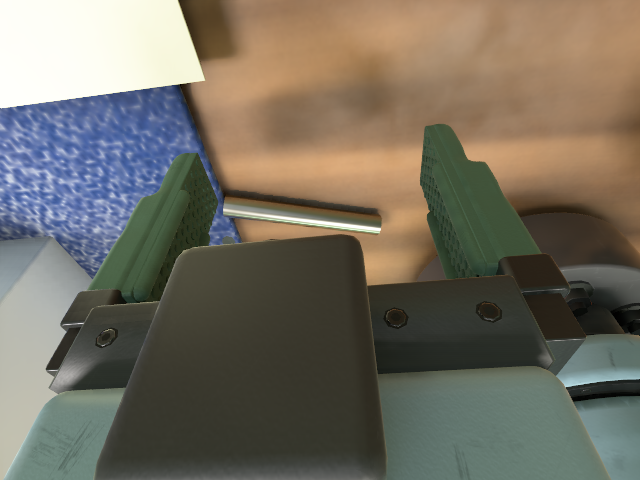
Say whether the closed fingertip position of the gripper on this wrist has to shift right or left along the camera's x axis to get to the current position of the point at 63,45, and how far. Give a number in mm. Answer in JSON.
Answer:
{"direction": "left", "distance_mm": 100}

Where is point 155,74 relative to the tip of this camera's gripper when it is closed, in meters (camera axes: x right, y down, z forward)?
(-0.067, -0.038, -0.006)

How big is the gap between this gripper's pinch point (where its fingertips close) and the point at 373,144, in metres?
0.059

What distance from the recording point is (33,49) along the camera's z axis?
0.142 metres

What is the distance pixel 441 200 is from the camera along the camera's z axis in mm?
123

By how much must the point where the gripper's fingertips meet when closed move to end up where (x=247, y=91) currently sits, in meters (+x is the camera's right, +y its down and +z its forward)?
(-0.033, -0.043, 0.022)

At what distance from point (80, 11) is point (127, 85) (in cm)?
2.8

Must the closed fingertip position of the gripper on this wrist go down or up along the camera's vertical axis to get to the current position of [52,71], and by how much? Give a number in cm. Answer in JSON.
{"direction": "up", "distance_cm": 3.9}

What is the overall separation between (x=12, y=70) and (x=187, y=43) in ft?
0.253

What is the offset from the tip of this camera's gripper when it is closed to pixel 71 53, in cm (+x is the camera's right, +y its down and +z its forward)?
(-9.8, -4.4, -1.2)

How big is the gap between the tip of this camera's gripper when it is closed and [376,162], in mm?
65

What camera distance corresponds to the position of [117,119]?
179 mm

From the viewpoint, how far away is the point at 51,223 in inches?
9.01

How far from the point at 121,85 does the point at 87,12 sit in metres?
0.027

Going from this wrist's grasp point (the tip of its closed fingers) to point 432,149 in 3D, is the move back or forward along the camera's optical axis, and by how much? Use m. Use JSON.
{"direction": "back", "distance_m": 0.026}

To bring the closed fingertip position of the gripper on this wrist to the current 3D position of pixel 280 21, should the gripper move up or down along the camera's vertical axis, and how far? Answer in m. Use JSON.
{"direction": "up", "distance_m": 0.065}

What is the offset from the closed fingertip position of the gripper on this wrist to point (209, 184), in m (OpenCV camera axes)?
(-0.047, 0.007, 0.004)

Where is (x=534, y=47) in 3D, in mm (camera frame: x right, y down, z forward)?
(100, -90, 163)

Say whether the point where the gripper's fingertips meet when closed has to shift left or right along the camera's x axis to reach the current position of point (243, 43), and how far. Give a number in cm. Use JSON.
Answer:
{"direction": "left", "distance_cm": 3.2}

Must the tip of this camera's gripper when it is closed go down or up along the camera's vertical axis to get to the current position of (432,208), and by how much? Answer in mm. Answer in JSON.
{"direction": "down", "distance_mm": 20}
